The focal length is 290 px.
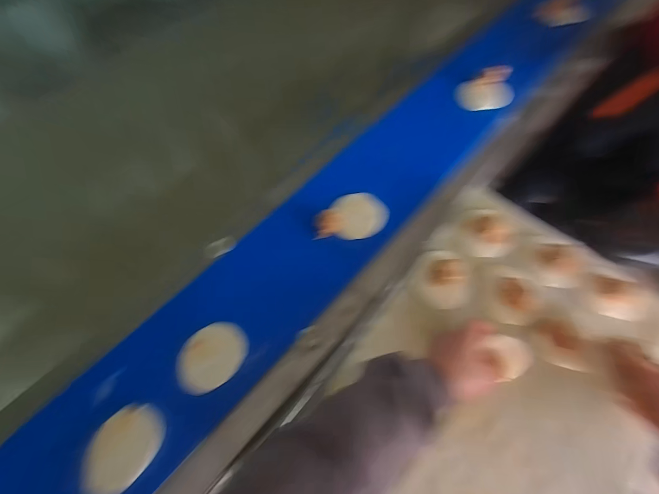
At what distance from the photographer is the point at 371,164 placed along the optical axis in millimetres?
707

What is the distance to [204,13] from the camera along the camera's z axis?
2.956 ft

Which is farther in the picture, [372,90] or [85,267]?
[85,267]

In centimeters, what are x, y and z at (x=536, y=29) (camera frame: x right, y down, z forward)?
(55.1, -57.8, 77.5)

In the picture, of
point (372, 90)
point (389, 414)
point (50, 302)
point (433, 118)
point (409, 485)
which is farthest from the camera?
point (50, 302)

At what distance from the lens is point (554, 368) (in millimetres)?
428

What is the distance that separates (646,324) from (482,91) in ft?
1.767

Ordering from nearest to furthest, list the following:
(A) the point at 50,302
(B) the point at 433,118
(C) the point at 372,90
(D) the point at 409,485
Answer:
(D) the point at 409,485 < (B) the point at 433,118 < (C) the point at 372,90 < (A) the point at 50,302

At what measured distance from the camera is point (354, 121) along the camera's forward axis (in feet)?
3.477

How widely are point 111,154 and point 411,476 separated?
1.573 metres

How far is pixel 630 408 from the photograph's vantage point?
0.396m

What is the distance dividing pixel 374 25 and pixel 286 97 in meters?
0.367

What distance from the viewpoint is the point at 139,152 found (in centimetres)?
140.3

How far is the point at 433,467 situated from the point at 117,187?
62.37 inches

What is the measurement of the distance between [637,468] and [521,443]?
13.8cm

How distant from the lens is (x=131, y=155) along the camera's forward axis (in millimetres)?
1371

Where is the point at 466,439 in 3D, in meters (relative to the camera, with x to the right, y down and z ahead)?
(0.194, 0.272, 0.412)

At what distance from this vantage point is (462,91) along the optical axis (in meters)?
0.674

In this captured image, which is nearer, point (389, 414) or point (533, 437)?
point (389, 414)

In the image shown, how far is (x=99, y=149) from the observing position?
49.06 inches

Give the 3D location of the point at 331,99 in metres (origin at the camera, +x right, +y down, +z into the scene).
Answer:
(0.007, -0.528, 1.045)

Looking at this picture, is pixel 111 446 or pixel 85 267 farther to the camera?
pixel 85 267

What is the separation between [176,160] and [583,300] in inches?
65.76
